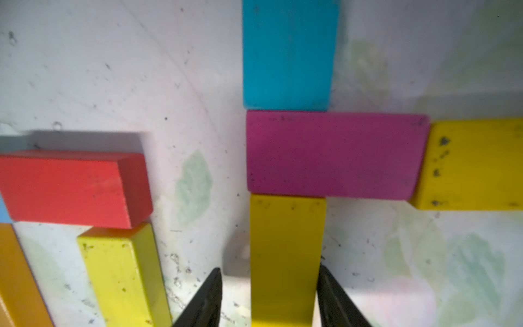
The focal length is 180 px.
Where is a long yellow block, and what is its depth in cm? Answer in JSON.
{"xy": [287, 249], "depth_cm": 7.5}
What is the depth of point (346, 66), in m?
0.070
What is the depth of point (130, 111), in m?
0.081
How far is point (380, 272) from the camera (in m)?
0.092
